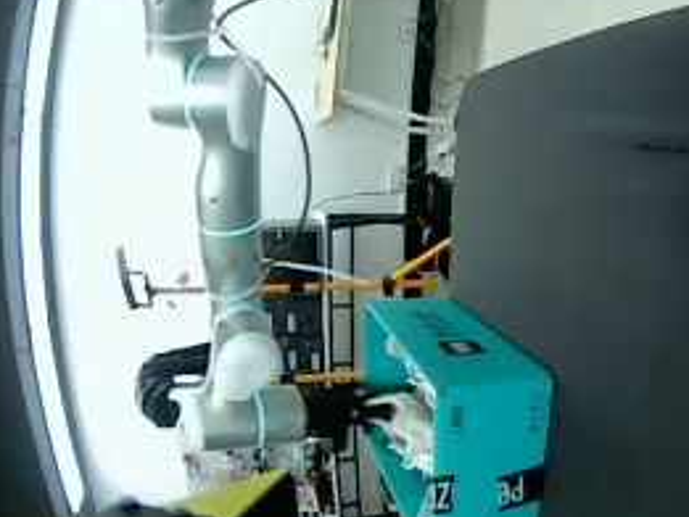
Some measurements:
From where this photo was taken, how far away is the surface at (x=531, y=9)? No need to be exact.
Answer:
220 centimetres
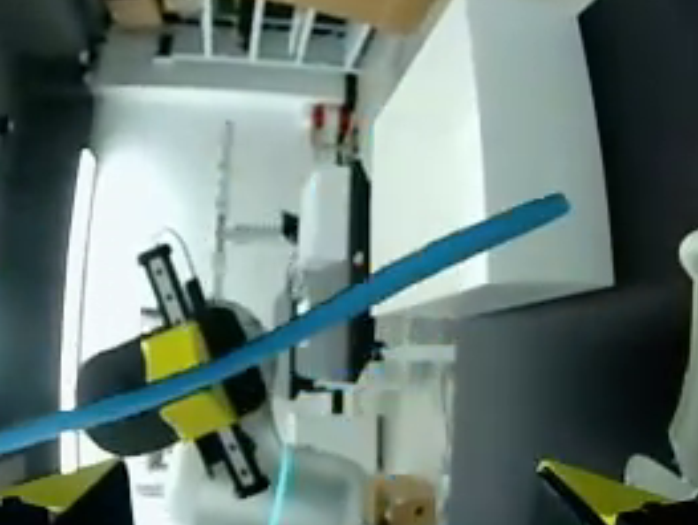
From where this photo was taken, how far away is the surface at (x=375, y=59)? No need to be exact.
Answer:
457 centimetres
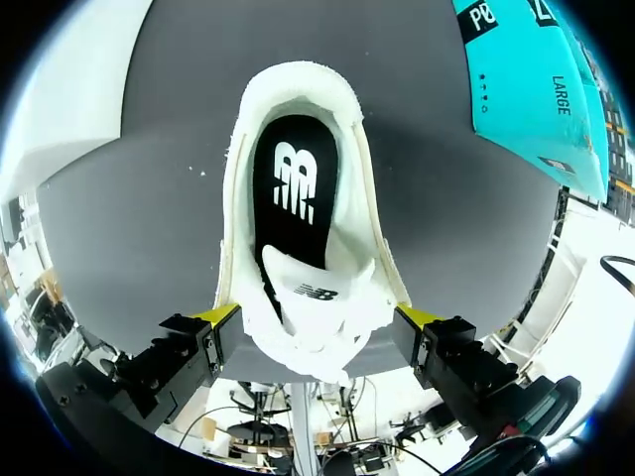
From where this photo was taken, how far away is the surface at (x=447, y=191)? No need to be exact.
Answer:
20 centimetres
